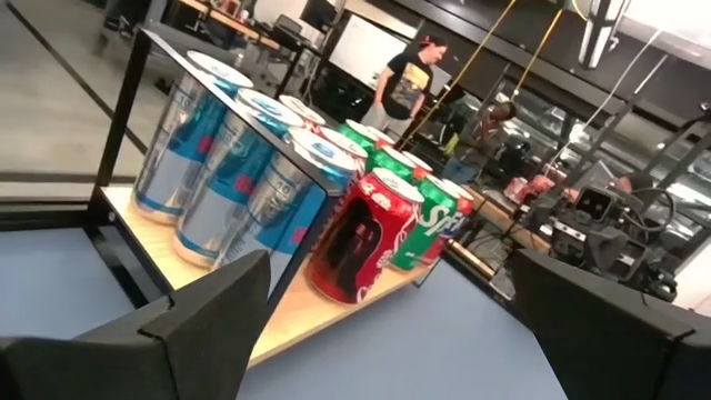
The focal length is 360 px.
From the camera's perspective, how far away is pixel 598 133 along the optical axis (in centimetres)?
379.6

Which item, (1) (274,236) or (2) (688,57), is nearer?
(1) (274,236)

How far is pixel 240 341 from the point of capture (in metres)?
0.086

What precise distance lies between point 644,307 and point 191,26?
3337mm

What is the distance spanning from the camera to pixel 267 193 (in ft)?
0.764

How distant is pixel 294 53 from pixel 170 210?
3.645m

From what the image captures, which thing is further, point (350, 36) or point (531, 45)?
point (350, 36)

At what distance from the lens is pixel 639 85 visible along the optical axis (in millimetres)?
3843

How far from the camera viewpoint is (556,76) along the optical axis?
4.156 meters

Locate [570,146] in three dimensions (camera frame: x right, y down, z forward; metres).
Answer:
(2.217, -0.596, 3.744)

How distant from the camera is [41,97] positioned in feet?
6.713

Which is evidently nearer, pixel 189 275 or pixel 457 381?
pixel 189 275

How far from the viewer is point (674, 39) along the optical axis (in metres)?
3.691

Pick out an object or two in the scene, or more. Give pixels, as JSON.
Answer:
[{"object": "person", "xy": [408, 76]}]

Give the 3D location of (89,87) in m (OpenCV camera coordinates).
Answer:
(-1.827, -0.784, 2.410)

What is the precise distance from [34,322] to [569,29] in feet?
16.640

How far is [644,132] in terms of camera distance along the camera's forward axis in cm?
360.6

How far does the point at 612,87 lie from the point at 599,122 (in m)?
0.481
